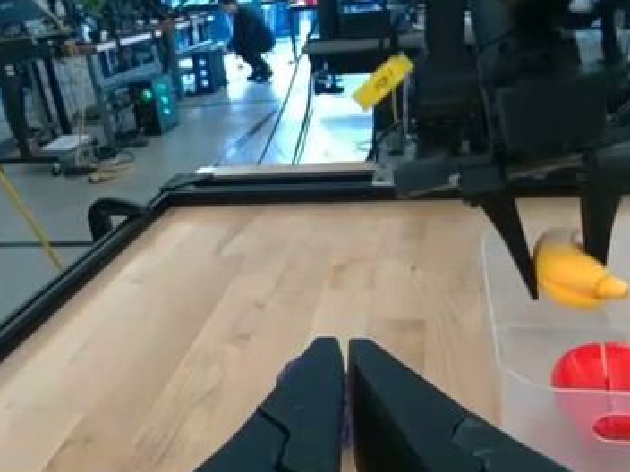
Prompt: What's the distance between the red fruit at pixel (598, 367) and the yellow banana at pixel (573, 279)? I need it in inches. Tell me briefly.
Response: Approximately 2.0 inches.

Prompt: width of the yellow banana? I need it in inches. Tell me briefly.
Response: I'd put it at 1.2 inches.

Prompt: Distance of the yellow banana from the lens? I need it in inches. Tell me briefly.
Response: Close to 12.7 inches.

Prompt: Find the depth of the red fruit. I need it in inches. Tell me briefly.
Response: I'd estimate 12.5 inches.

